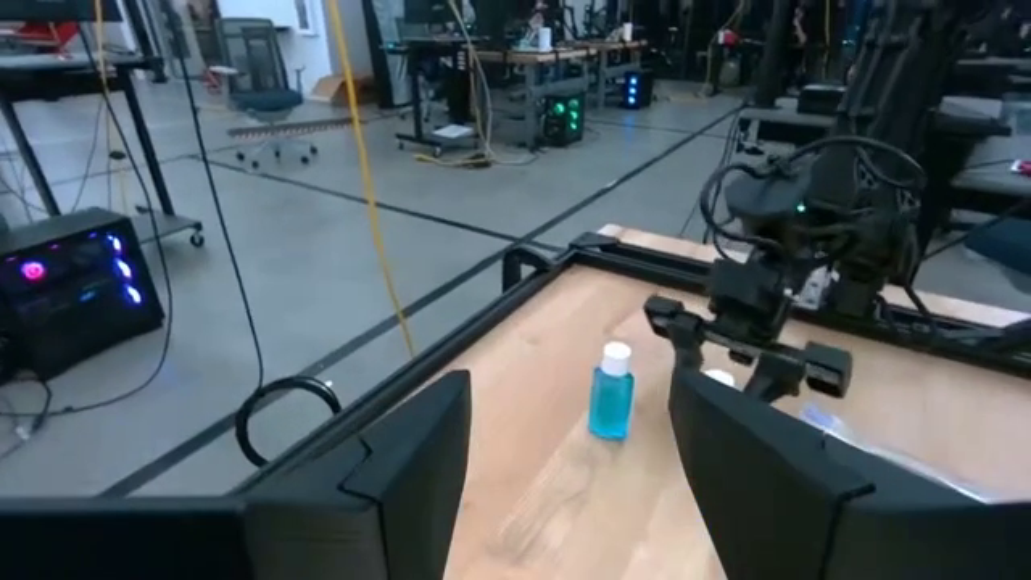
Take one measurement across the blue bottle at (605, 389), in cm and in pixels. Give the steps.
Actual size ≈ 3.4 cm
Opposite edges: (591, 388), (631, 392)
Size in the image = √((631 − 591)² + (392 − 388)²) = 40 px
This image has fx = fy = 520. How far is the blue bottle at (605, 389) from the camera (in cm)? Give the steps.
Distance = focal length × actual size / size in the image = 520 × 3.4 / 40 = 44.2 cm
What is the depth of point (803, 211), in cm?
42.0
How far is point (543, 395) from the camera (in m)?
0.520
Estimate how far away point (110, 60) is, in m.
2.460
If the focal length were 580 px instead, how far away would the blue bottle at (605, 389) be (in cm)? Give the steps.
Distance = focal length × actual size / size in the image = 580 × 3.4 / 40 = 49.3 cm
